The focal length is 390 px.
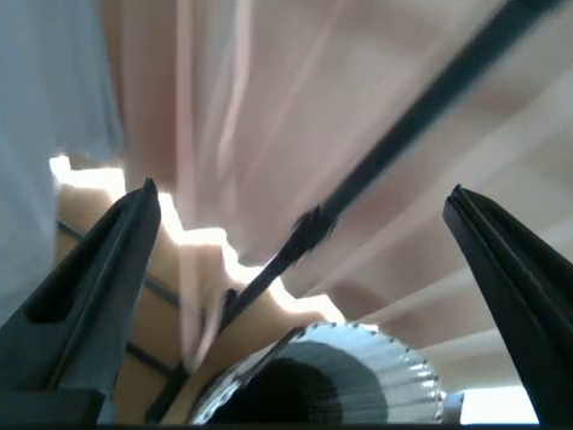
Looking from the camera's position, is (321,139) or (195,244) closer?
(321,139)

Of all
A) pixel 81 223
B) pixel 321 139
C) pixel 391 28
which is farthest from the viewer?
pixel 81 223

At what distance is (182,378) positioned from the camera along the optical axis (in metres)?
0.990

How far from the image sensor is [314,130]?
0.734 m

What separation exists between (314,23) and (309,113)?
16.8 centimetres

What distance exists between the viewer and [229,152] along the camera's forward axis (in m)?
0.870

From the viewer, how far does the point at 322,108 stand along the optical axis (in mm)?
684

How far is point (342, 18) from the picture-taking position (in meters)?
0.540

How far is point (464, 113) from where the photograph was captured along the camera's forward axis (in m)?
0.631

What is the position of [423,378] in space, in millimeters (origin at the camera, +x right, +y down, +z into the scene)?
(260, 311, 751)

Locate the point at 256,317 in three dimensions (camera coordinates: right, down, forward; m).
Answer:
(-0.085, 0.291, 1.114)

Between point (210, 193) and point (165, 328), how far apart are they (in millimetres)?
373

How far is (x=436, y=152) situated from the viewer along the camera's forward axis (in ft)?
2.346

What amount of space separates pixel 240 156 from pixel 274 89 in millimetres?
225

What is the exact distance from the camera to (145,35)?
67.9 cm

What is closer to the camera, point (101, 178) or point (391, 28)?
point (391, 28)

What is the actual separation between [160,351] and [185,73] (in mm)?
685

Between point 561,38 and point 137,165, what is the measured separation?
915mm

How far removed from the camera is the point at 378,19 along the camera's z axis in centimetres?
53.1

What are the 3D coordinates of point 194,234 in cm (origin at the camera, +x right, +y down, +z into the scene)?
(-26.5, 5.6, 113.1)

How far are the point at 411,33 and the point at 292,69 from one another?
18.7 centimetres

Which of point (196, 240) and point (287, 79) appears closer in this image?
point (287, 79)

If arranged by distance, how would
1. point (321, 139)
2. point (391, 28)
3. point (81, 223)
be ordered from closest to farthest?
point (391, 28) < point (321, 139) < point (81, 223)
